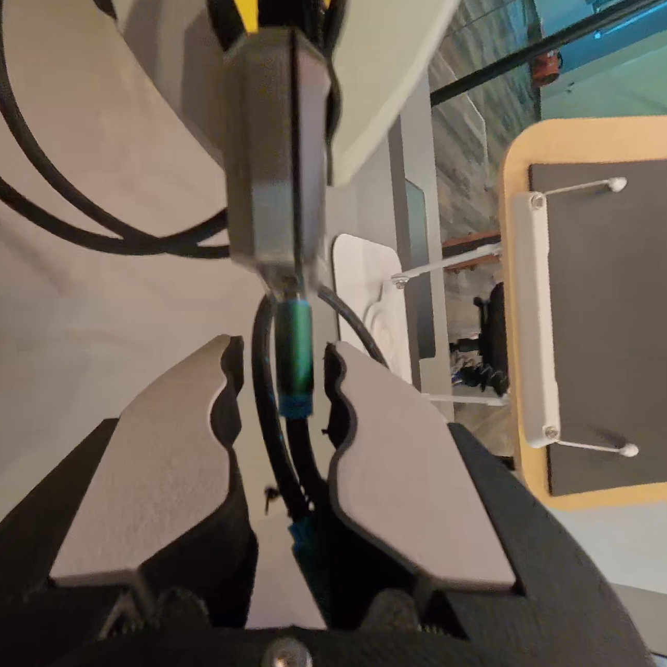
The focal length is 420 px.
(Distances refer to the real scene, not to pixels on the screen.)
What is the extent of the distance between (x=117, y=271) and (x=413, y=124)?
574 millimetres

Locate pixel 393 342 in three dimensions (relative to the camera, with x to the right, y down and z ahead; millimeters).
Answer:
(68, 15, 523)

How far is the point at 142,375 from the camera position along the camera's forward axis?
0.787ft

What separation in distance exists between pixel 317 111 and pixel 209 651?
88 mm

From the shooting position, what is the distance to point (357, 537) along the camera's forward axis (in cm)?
6.6

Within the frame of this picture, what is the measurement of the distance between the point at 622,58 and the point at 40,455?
21.915 ft

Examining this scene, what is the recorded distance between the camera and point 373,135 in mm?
122

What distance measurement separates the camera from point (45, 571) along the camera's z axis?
0.176ft

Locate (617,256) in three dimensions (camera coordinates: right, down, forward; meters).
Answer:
(0.243, -0.062, 0.408)

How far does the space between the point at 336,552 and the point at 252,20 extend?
0.331m

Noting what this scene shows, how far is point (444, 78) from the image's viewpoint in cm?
336.2

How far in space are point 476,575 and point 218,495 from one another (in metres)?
0.043

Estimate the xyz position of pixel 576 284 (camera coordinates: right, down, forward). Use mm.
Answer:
(204, -38, 395)

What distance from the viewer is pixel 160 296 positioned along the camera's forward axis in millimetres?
259

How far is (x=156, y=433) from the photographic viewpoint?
8.2cm

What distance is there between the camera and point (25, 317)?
190 mm

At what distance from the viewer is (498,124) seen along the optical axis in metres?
4.838

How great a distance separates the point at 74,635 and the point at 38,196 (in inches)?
8.83
